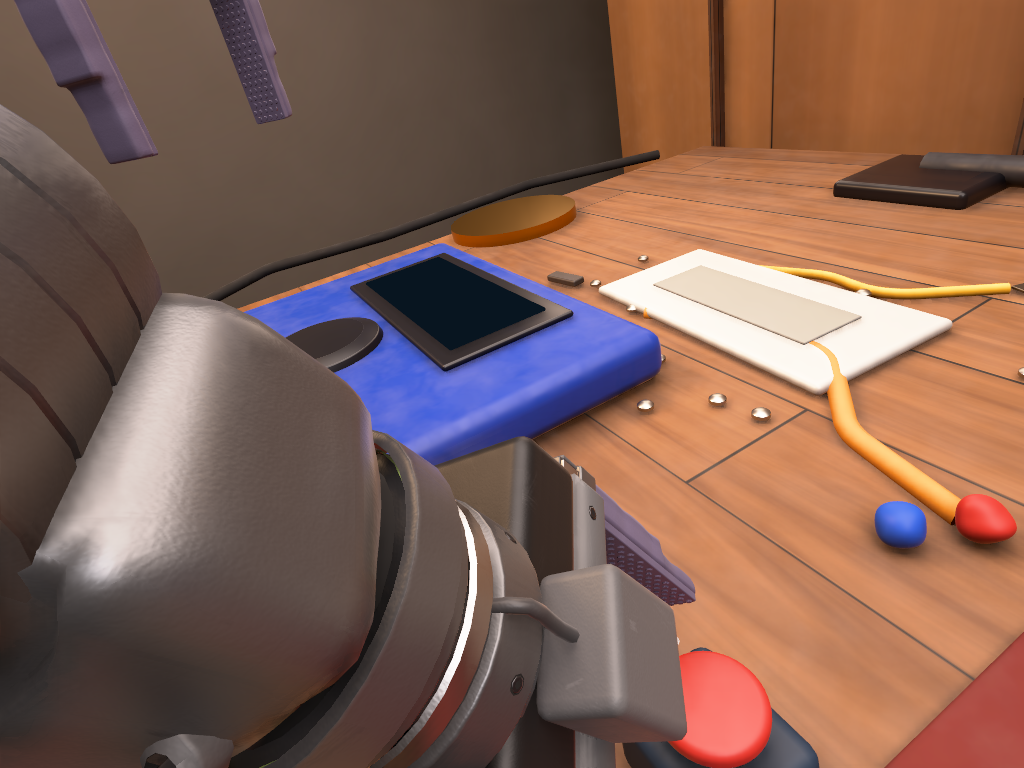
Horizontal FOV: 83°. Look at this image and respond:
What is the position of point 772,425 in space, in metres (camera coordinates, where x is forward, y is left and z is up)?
(0.497, -0.223, -0.036)

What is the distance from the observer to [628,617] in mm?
131

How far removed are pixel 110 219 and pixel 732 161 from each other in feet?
4.63

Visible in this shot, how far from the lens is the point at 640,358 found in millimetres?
562

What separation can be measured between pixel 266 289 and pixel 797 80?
1.56m

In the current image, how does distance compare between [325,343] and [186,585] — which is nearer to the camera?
[186,585]

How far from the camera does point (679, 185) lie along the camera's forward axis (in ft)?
3.97

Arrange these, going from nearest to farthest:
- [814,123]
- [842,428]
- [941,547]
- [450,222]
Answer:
[941,547] < [842,428] < [814,123] < [450,222]

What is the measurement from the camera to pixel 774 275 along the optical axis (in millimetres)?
721

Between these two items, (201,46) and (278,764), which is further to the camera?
(201,46)

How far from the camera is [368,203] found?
1.89m

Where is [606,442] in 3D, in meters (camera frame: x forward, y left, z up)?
(0.522, -0.085, -0.053)

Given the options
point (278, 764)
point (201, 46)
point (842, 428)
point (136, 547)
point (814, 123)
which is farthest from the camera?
point (201, 46)

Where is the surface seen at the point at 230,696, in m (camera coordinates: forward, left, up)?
(0.075, 0.037, -0.041)

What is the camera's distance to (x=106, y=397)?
76 mm

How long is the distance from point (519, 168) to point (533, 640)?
7.059 ft

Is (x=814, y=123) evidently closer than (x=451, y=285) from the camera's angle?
No

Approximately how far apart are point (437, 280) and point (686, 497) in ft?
1.56

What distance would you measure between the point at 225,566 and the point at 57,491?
0.02 meters

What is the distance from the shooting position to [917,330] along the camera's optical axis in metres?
0.56

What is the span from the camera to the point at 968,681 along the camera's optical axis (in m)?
0.30

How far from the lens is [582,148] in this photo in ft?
7.21

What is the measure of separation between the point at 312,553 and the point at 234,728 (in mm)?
27
